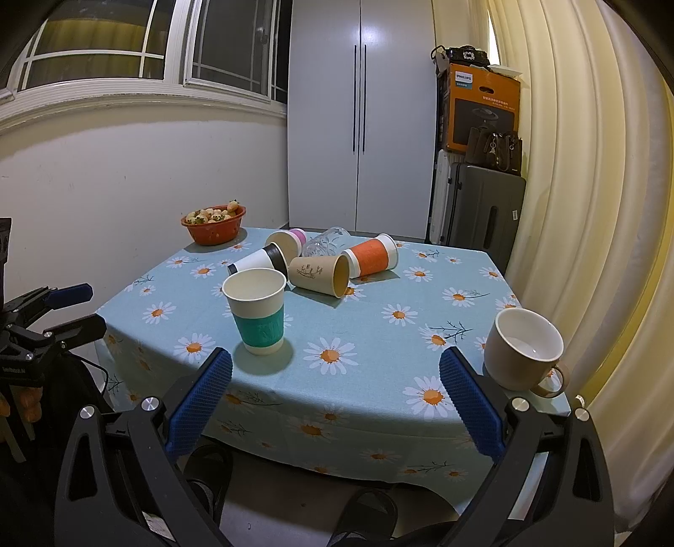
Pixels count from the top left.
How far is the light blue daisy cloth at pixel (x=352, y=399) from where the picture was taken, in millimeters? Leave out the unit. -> 251
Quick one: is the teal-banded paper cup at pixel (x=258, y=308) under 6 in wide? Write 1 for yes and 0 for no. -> 1
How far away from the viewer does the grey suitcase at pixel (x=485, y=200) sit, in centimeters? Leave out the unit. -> 106
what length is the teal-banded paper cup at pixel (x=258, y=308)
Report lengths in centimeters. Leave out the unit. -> 11
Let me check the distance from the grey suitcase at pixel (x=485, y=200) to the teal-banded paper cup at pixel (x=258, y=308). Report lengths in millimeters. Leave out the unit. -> 1218
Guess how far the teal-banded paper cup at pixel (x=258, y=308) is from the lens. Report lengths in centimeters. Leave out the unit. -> 26
